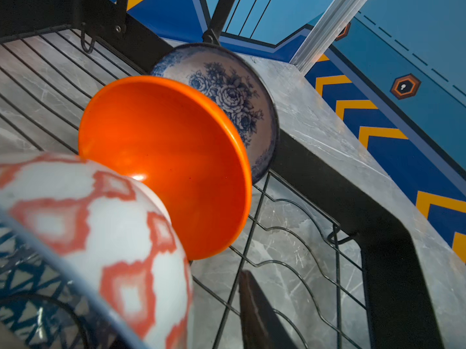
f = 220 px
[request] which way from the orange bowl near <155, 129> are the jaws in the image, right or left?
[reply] right
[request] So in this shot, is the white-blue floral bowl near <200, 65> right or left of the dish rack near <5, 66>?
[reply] right
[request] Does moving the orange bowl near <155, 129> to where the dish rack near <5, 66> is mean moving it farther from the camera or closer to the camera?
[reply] farther
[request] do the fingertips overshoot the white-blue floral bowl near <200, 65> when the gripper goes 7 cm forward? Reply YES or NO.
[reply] NO
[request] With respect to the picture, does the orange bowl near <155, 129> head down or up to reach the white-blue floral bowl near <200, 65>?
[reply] up
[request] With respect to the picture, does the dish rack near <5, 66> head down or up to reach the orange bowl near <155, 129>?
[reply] down
